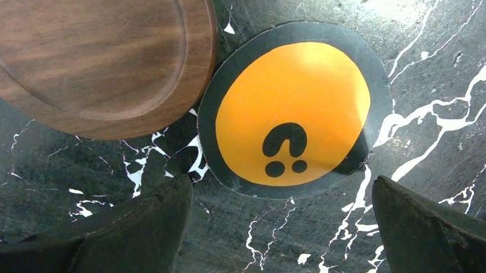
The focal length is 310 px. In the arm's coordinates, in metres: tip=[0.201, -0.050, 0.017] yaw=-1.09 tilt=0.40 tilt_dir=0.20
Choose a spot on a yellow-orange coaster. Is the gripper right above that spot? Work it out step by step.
Yellow-orange coaster: at (294, 104)
Going straight down, the gripper lands at: (280, 175)
Offset right in the image ~ 0.006 m
Offset up in the image ~ 0.038 m
Image right, in the arm's axes = (cos(yaw), sin(yaw)) = (cos(-1.09), sin(-1.09)) = (0.462, -0.887)
Image up, in the arm's axes = (-sin(yaw), cos(yaw)) = (0.887, 0.462)
Move = offset right * image right + offset up * image up = 0.006 * (0.462, -0.887) + 0.038 * (0.887, 0.462) = (0.036, 0.012) m
New position = tip + move = (0.201, -0.050) + (0.036, 0.012) = (0.237, -0.038) m
Length of the move = sqrt(0.036**2 + 0.012**2) = 0.038 m
Lined up (within 0.02 m)? 0.038 >= 0.02, so no
